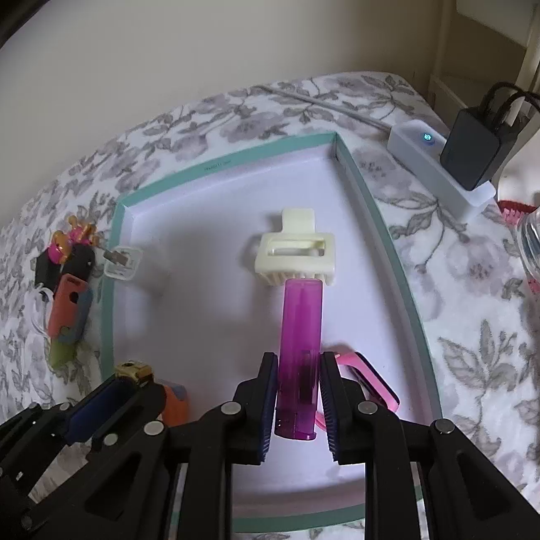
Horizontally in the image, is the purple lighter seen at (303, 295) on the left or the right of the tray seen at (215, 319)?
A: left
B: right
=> B: right
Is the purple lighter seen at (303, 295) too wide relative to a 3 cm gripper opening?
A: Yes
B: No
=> B: No
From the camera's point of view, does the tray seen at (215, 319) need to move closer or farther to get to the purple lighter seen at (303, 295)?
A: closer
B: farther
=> A: closer
